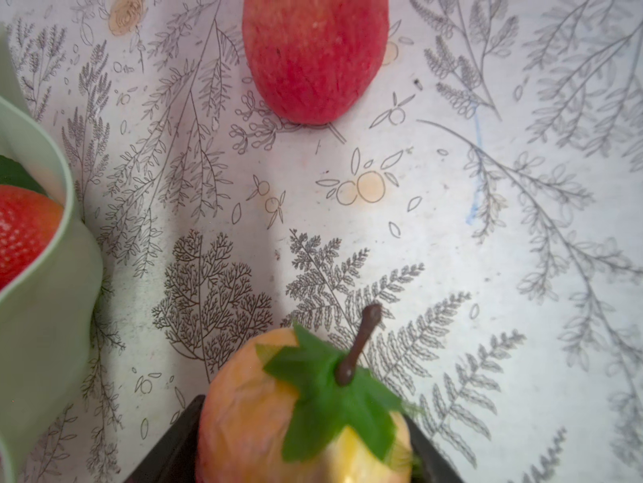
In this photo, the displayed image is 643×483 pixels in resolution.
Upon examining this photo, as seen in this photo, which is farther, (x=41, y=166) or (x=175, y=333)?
(x=175, y=333)

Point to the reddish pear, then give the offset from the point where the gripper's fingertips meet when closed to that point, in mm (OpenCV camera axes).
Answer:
(254, 417), offset (-6, -15, -30)

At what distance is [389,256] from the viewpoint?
0.364ft

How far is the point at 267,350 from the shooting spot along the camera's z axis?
7.4 centimetres

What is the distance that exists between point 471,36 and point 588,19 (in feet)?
0.13

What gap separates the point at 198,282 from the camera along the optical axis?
0.12 m

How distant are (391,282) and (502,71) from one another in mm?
90

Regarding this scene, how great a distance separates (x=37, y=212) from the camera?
3.73 inches

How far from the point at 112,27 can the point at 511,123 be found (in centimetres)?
22.7

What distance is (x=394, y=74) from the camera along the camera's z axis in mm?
124

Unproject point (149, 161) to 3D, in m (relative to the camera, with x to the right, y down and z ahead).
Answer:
(-0.094, -0.041, 0.140)

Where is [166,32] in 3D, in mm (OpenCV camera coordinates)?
(-90, -113, 153)

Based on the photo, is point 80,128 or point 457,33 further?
point 80,128

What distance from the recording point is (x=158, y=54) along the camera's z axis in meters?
0.15

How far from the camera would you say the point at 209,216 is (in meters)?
0.13

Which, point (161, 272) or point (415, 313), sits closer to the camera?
point (415, 313)

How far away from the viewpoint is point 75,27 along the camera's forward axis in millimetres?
169
